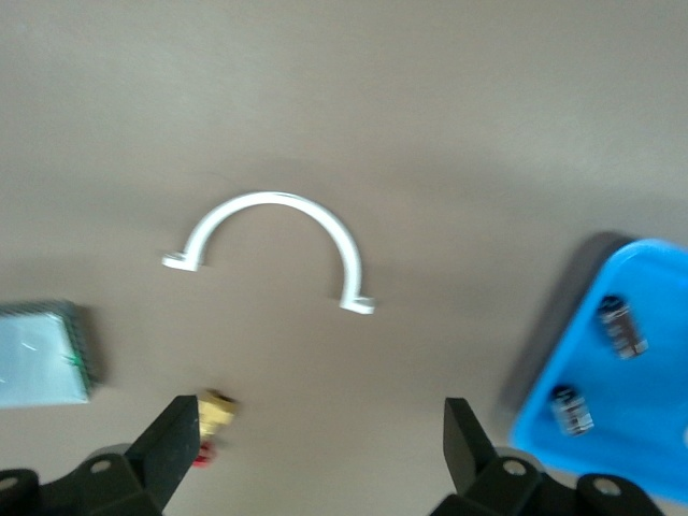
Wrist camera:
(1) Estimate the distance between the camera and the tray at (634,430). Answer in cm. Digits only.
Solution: 48
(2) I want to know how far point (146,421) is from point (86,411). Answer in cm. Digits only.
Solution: 7
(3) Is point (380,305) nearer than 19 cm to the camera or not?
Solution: no
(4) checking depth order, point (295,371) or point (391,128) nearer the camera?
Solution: point (391,128)
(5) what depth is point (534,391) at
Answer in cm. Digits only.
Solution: 43
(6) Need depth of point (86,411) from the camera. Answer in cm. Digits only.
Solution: 47
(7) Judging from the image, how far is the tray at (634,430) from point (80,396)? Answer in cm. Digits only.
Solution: 61
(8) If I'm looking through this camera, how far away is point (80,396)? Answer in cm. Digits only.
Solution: 42
